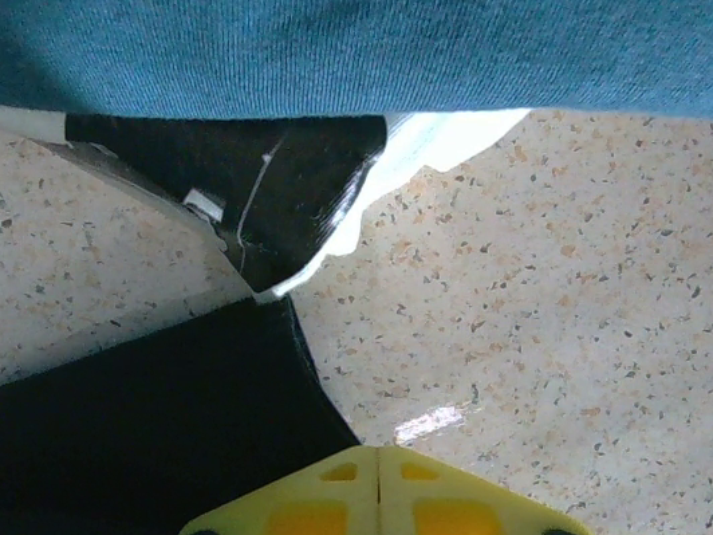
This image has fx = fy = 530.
**Question:** Find the distance between the black cloth at x=117, y=421 and the camera. Use a full sentence.
**Answer:** Looking through the camera, the black cloth at x=117, y=421 is about 14.7 centimeters away.

**Question:** Give me the difference in range between the spot at pixel x=649, y=129 and the spot at pixel x=267, y=98, the first being farther. Use a full sentence.
**Answer:** The depth offset of the spot at pixel x=649, y=129 relative to the spot at pixel x=267, y=98 is 7.9 centimeters.

**Question:** What is the depth value of the spot at pixel x=589, y=213? Use a full sentence.
**Answer:** The spot at pixel x=589, y=213 is at a depth of 16.9 centimeters.

**Question:** which is deeper the spot at pixel x=609, y=74 or the spot at pixel x=637, y=121
Use a full sentence.
**Answer:** Comparing how far the spot at pixel x=609, y=74 and the spot at pixel x=637, y=121 are from the camera, the farther is the spot at pixel x=637, y=121.

**Question:** is the spot at pixel x=377, y=268 closer than 10 centimeters to the camera
**Answer:** nope

**Question:** Give me the direct distance from the spot at pixel x=589, y=213 to the black cloth at x=117, y=421. Use a full sentence.
**Answer:** The direct distance between the spot at pixel x=589, y=213 and the black cloth at x=117, y=421 works out to 15.7 centimeters.

**Question:** Estimate how far from the lens the spot at pixel x=517, y=90 is. Use a full sentence.
**Answer:** The image puts the spot at pixel x=517, y=90 at a depth of 7.9 centimeters.

**Question:** The spot at pixel x=609, y=74 to the spot at pixel x=649, y=129, how far? Use a full sentence.
**Answer:** The real-world distance between the spot at pixel x=609, y=74 and the spot at pixel x=649, y=129 is approximately 10.8 centimeters.

